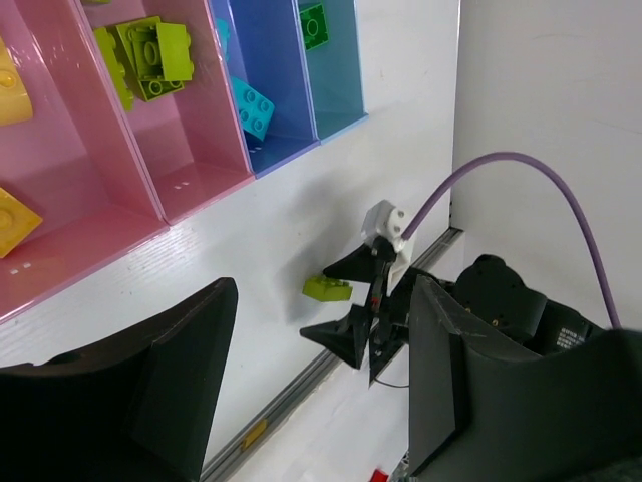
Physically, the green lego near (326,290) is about 0.061 m in length.
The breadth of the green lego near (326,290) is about 0.030 m.
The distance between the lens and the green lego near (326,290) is 0.476 m.
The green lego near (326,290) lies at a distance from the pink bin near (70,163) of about 0.299 m.
